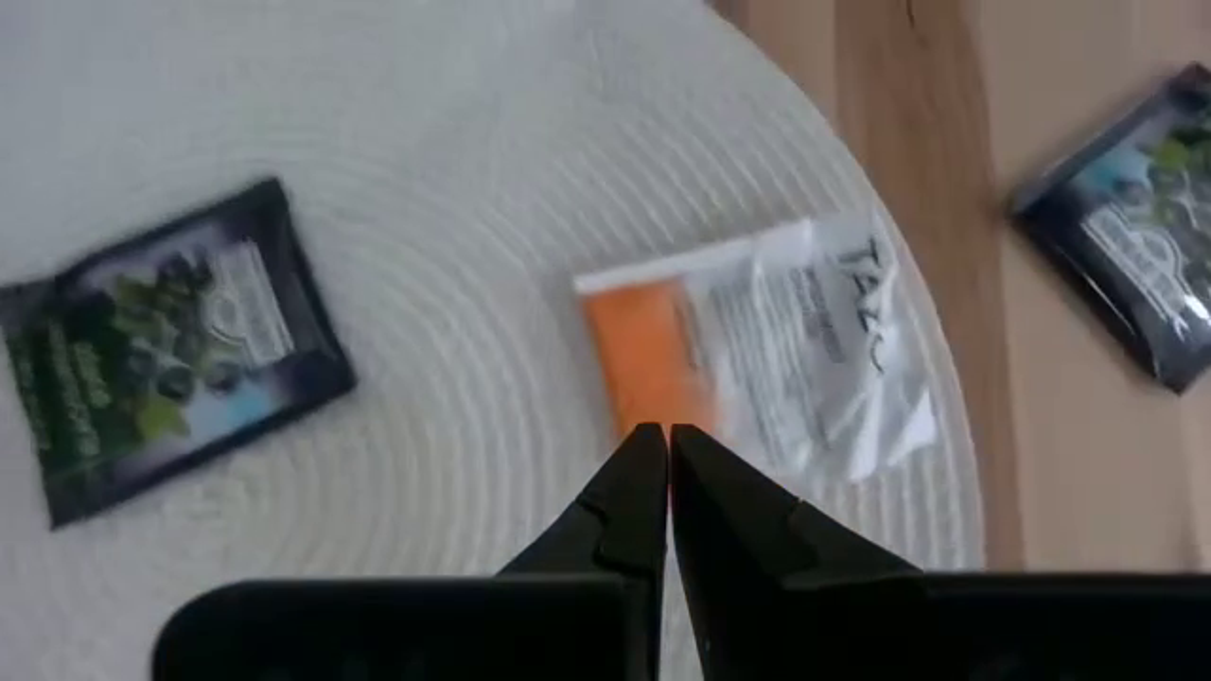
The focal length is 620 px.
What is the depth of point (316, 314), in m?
0.154
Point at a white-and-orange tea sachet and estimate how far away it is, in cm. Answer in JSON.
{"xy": [759, 350], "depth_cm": 15.6}
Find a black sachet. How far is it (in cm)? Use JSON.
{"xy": [163, 369], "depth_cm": 14.8}
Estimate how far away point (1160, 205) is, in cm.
16.3
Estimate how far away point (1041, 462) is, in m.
0.152
